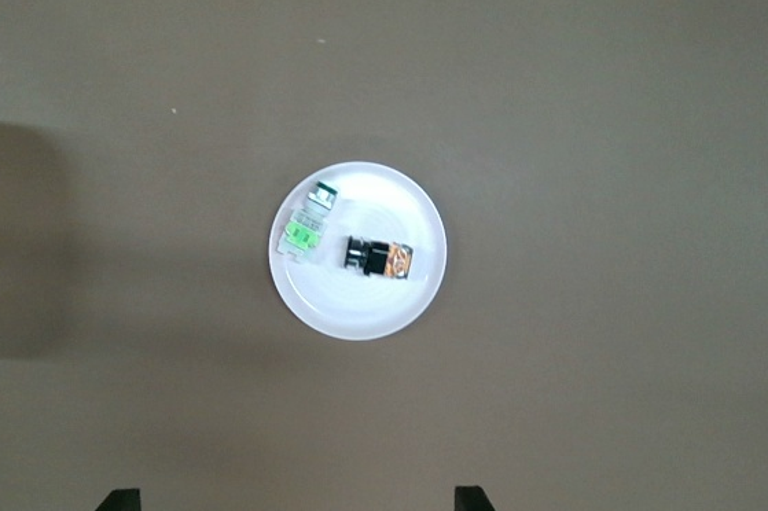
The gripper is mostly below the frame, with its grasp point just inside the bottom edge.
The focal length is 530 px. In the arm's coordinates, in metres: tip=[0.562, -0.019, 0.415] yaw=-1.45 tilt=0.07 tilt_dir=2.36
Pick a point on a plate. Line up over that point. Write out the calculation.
Plate: at (352, 305)
Where the gripper would land: (339, 299)
Offset right in the picture ≈ 0.013 m
Offset up in the picture ≈ -0.007 m
Picture right, in the arm's axes = (cos(yaw), sin(yaw)) = (cos(-1.45), sin(-1.45)) = (0.121, -0.993)
Picture up, in the arm's axes = (-sin(yaw), cos(yaw)) = (0.993, 0.121)
Move = offset right · picture right + offset up · picture up = 0.013 · (0.121, -0.993) + (-0.007) · (0.993, 0.121) = (-0.005, -0.014) m
Goal = tip + move = (0.562, -0.019) + (-0.005, -0.014) = (0.557, -0.033) m
Length of the move = √((-0.005)² + (-0.014)²) = 0.015 m
Lined up already (within 0.02 m)? 0.015 < 0.02, so yes
